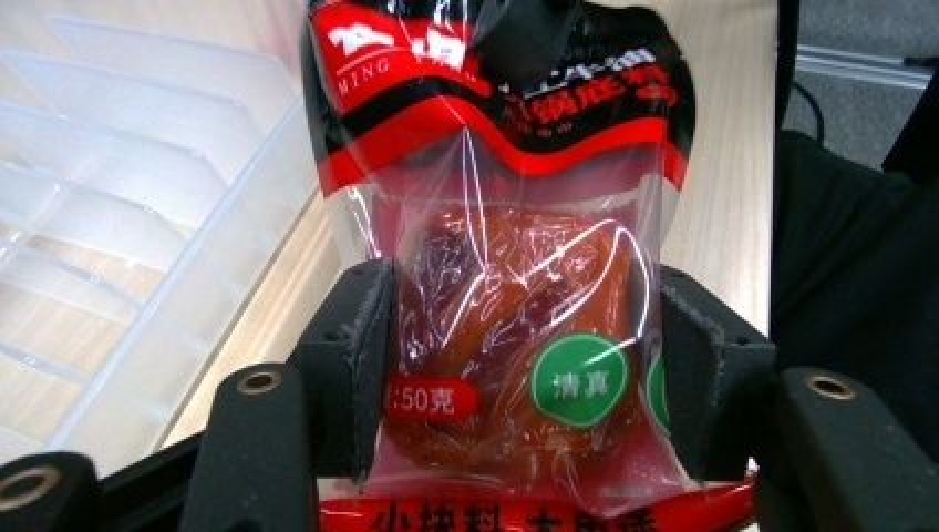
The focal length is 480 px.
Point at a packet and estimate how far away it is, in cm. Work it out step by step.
Position in the image: (499, 182)
Endpoints: (499, 80), (499, 499)
Size in pixels = 499 - 80 = 419 px
Real size ≈ 7.8 cm
Distance from the camera = focal length · real size / size in pixels = 480 · 7.8 / 419 = 8.9 cm
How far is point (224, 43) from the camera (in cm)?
23.1
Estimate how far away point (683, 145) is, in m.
0.100
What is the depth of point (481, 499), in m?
0.082
